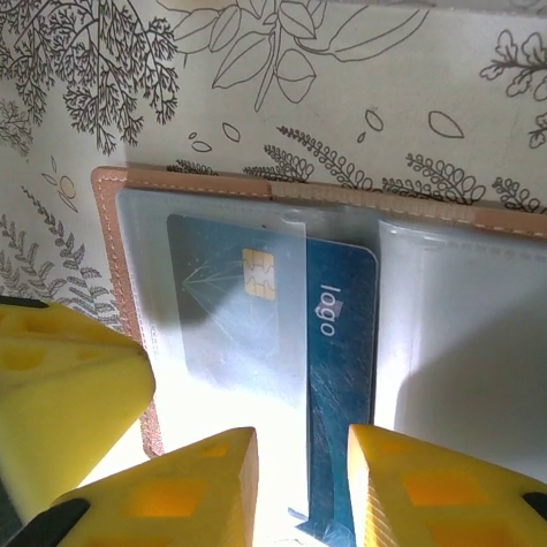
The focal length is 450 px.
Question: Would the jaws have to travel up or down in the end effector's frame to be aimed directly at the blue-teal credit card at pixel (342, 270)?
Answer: The gripper should go up.

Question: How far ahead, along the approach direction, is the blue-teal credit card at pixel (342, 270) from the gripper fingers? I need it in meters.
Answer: 0.018m forward.

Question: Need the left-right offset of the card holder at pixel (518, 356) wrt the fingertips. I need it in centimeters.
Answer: For the card holder at pixel (518, 356): 4.0cm right.

